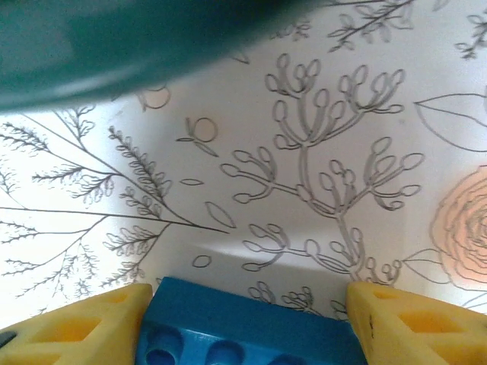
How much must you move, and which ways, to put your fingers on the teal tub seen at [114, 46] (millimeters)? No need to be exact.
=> Left by 35 millimeters / up by 71 millimeters / forward by 16 millimeters
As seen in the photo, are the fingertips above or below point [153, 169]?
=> Below
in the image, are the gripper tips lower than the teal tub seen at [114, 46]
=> Yes
